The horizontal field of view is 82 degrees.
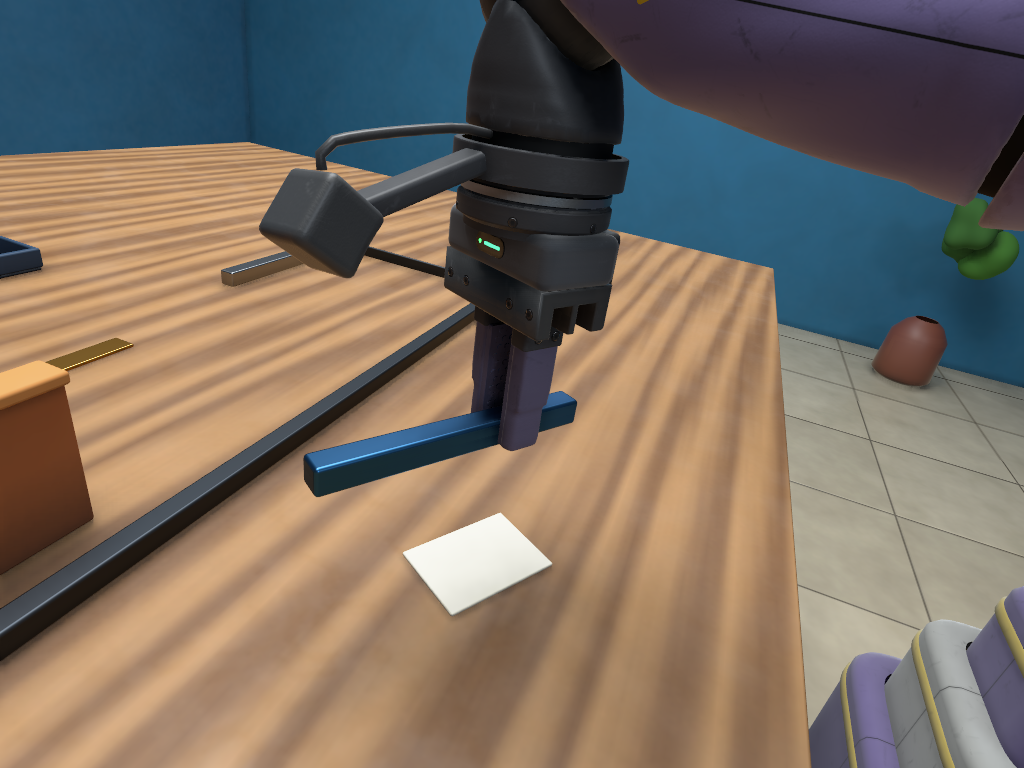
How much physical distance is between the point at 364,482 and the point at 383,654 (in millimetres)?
90

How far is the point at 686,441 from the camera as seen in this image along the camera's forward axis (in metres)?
0.488

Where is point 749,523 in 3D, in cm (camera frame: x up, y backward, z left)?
(-9.5, -40.4, -16.2)

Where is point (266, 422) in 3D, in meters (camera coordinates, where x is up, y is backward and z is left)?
(-0.027, -0.420, 0.174)

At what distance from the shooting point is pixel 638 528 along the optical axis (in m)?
0.381

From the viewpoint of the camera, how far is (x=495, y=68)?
0.660ft

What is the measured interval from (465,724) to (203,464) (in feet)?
0.755

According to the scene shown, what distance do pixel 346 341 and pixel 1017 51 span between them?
50.2 centimetres

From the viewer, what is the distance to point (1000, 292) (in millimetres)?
2932

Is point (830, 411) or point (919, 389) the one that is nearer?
point (830, 411)

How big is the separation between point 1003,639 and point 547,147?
600mm

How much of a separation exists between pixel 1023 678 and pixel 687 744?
409 millimetres

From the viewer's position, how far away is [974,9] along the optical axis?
0.413 ft

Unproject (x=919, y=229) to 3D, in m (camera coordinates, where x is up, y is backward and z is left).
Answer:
(0.770, -2.951, -2.031)

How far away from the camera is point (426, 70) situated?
352.2cm

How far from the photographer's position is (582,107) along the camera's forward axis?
0.206 m

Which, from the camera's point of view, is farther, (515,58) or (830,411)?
(830,411)

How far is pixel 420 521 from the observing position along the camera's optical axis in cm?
35.6

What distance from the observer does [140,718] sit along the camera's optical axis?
0.233 m

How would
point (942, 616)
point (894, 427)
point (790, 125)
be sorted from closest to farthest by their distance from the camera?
point (790, 125) < point (942, 616) < point (894, 427)

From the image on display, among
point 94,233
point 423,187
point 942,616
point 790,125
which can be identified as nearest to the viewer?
point 790,125

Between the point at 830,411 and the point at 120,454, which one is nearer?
the point at 120,454

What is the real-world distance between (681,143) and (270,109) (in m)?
2.729
